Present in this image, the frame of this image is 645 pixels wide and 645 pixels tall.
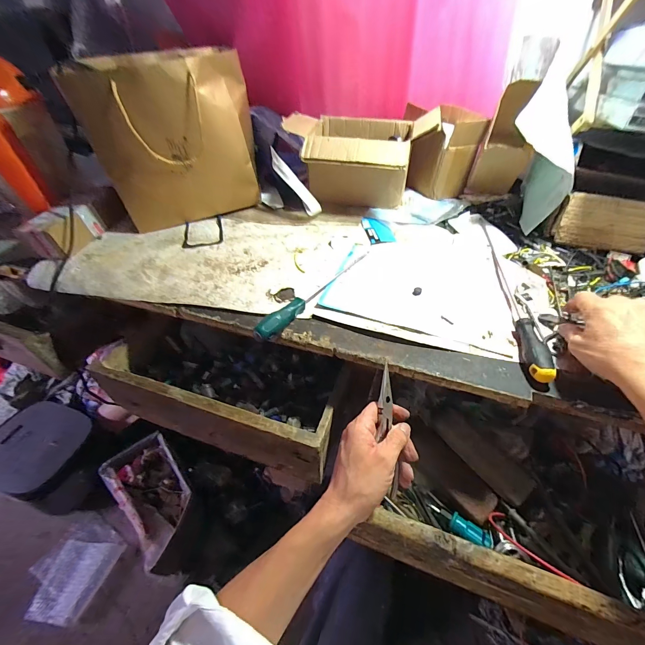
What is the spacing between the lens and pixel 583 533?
1.360 feet

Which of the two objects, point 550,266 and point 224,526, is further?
point 224,526

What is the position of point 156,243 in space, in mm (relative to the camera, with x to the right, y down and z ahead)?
(-329, -156, 620)

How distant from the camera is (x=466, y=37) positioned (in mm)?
666

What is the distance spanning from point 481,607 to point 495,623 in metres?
0.038

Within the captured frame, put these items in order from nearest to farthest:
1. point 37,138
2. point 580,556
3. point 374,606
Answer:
point 580,556 → point 374,606 → point 37,138

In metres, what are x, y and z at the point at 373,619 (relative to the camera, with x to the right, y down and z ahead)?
(0.079, 0.461, 0.485)

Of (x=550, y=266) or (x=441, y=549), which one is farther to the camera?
(x=550, y=266)

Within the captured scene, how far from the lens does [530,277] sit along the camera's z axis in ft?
1.723

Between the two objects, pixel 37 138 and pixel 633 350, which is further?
pixel 37 138

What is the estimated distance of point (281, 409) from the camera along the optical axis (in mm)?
498

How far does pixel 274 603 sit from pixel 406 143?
2.329ft

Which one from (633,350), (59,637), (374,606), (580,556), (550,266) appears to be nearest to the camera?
(633,350)

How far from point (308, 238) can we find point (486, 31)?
578 millimetres

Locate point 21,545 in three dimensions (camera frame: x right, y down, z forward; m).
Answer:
(-1.017, 0.753, 1.053)

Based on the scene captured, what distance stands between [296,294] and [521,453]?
0.425 meters

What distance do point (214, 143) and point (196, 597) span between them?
0.657m

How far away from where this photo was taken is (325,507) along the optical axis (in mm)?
326

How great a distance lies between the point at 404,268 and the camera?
21.76 inches

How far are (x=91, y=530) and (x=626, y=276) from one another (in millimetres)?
1677

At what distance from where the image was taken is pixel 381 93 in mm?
733

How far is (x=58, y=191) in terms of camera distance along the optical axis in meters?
0.655

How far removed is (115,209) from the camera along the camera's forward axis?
0.664 meters
